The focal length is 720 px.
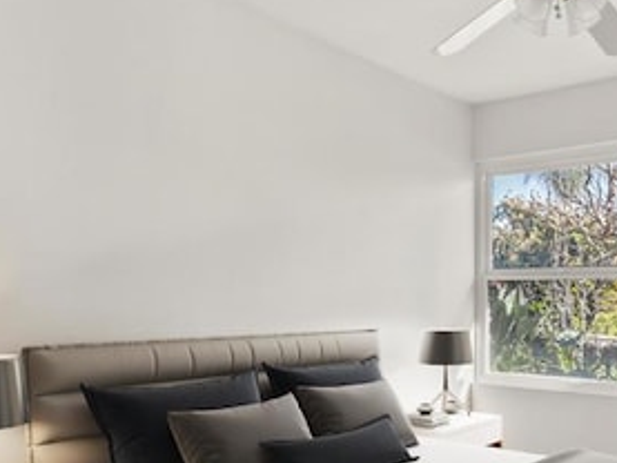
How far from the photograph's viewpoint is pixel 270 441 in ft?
9.06

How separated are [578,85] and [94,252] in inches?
126

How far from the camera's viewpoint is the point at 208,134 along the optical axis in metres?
3.59

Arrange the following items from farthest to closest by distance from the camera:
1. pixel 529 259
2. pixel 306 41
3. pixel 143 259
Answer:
pixel 529 259 > pixel 306 41 > pixel 143 259

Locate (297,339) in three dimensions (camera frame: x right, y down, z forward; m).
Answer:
(-0.04, 0.56, 3.74)

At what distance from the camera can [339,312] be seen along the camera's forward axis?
414cm

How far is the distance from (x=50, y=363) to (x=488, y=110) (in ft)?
11.5

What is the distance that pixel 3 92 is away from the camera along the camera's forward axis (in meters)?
2.95

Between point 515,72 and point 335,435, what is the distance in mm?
2643

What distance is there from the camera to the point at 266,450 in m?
2.72

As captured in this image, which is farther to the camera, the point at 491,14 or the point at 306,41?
the point at 306,41

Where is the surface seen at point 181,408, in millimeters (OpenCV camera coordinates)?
(-479, 697, 2878)

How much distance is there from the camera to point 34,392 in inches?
111

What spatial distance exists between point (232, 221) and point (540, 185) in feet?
7.75

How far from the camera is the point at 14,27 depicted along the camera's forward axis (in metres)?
3.00

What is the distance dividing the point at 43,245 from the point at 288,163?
4.50 feet

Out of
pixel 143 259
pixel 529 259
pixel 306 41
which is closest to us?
pixel 143 259

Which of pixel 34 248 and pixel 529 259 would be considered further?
pixel 529 259

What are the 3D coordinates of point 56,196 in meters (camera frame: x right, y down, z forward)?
(-0.96, -0.12, 3.07)

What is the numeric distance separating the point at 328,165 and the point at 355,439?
176cm

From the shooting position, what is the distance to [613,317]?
4.41m

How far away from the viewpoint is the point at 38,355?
2.85 metres

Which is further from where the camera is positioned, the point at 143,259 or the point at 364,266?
the point at 364,266
